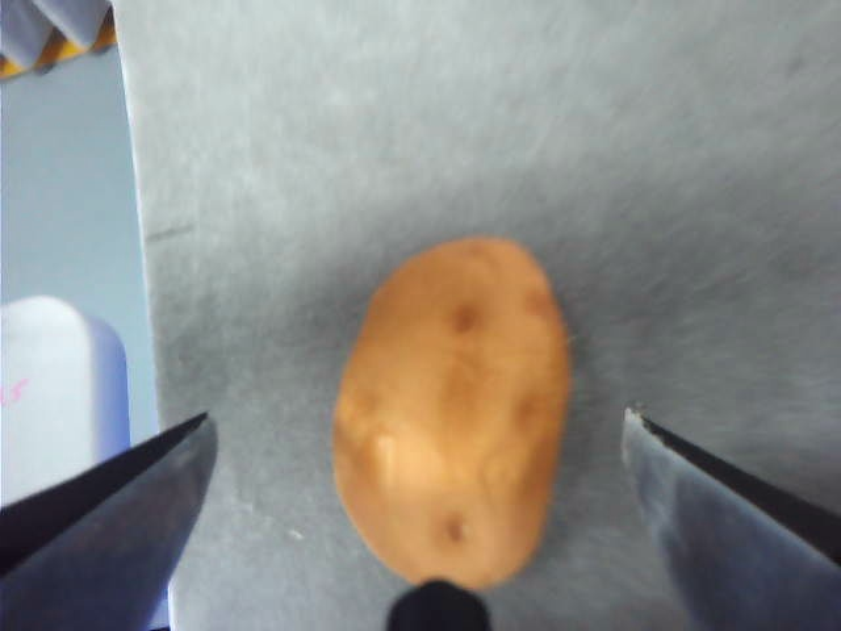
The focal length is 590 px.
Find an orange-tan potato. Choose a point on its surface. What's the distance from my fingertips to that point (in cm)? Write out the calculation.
Where the fingertips would meet: at (430, 427), depth ≈ 13.4 cm
Orange-tan potato: at (454, 409), depth ≈ 14.4 cm
Ahead = object depth - fingertip depth = 14.4 - 13.4 = 1.0 cm
Right of the fingertips ≈ 0.6 cm
Down from the fingertips ≈ -0.3 cm
Distance = √(ahead² + right² + down²) = √(1.0² + 0.6² + (-0.3)²) = 1.2 cm
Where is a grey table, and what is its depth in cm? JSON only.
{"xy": [657, 158], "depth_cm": 21.1}
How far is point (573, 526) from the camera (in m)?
0.178
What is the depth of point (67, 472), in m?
0.210
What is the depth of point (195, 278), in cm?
22.8
